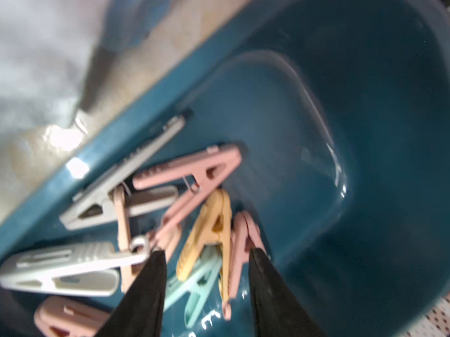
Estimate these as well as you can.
**is the pale pink clothespin at x=67, y=320 left or right of the blue tray at x=326, y=80 in this picture?**
left

**Take the blue tray at x=326, y=80 as the reference point: in the frame, is the pale pink clothespin at x=67, y=320 up or down from it?**
down

